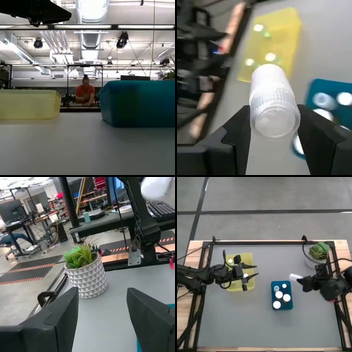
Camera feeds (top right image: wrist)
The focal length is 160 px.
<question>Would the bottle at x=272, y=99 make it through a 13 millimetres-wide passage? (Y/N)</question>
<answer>N.</answer>
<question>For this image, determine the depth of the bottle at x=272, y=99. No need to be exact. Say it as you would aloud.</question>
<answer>Ninety-four millimetres.</answer>
